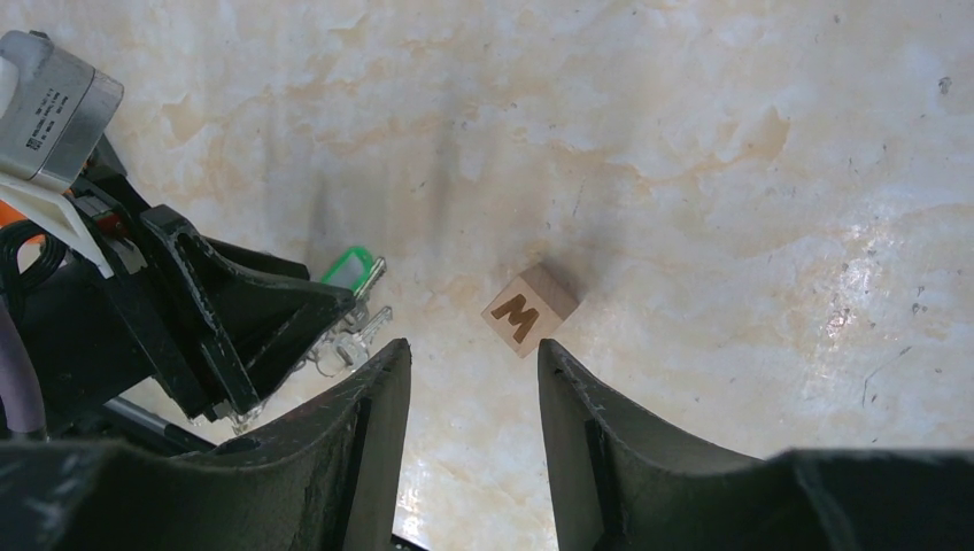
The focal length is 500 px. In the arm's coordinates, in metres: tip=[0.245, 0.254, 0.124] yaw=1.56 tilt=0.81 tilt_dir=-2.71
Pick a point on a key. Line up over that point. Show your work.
Key: at (349, 343)
Going straight down, the gripper lands at: (555, 297)
Offset right in the image ≈ -0.139 m
Offset up in the image ≈ -0.045 m
Image right, in the arm's axes = (cos(yaw), sin(yaw)) = (cos(1.56), sin(1.56)) = (0.011, 1.000)
Image up, in the arm's axes = (-sin(yaw), cos(yaw)) = (-1.000, 0.011)
Move = offset right * image right + offset up * image up = -0.139 * (0.011, 1.000) + (-0.045) * (-1.000, 0.011) = (0.043, -0.139) m
Target = tip + move = (0.245, 0.254) + (0.043, -0.139) = (0.288, 0.115) m
Length of the move = sqrt(0.043^2 + (-0.139)^2) = 0.145 m
Lined up before the move (within 0.02 m)? 0.145 >= 0.02, so no
